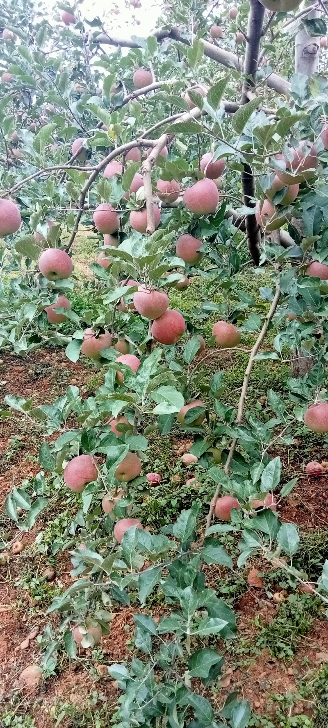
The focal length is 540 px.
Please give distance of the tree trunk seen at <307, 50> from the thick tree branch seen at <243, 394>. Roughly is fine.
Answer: 1.2 metres.
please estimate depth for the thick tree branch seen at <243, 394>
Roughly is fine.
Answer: 1.4 metres.
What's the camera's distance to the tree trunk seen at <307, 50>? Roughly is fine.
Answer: 1.8 metres.
